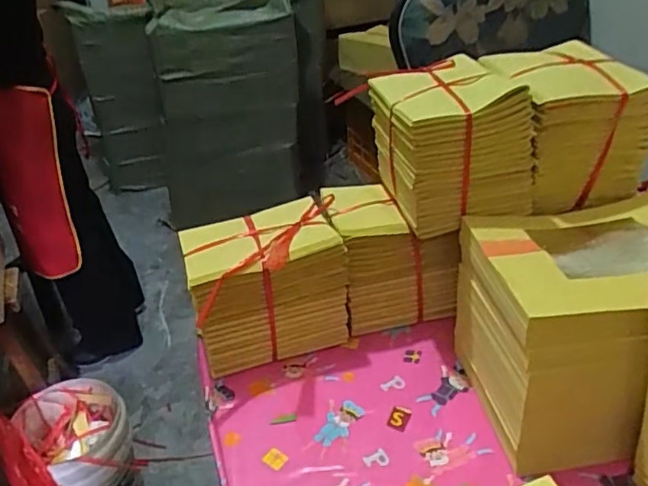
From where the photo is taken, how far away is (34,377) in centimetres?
139.4

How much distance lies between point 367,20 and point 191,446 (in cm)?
206.5

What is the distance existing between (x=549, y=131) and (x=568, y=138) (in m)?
0.02

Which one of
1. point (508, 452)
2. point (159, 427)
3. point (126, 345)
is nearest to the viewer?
point (508, 452)

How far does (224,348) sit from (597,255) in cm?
37.0

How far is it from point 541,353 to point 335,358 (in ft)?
0.81

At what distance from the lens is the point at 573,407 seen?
0.51 metres

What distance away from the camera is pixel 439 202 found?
58.7 centimetres

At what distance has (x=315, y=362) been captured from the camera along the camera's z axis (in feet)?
2.16

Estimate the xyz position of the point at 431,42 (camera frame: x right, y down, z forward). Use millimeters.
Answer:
(217, -407, 1204)

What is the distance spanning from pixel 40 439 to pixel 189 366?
19.33 inches

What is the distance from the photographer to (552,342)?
1.565 ft

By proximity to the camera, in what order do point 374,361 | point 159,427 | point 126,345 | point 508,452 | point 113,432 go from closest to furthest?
point 508,452, point 374,361, point 113,432, point 159,427, point 126,345

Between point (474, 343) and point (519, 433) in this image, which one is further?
point (474, 343)

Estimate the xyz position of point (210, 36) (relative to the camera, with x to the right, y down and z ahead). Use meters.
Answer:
(-0.412, -0.751, 2.101)

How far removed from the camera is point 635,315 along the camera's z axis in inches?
18.90

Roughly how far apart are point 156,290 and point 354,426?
158.0cm

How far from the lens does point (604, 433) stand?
1.707ft

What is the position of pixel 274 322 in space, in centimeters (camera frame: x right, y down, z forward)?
(-5.3, 8.5, 63.3)

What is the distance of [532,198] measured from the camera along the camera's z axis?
0.61 metres

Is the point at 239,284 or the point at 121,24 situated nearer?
the point at 239,284

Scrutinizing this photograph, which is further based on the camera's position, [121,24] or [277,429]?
[121,24]

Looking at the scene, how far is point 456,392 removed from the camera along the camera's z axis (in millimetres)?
617
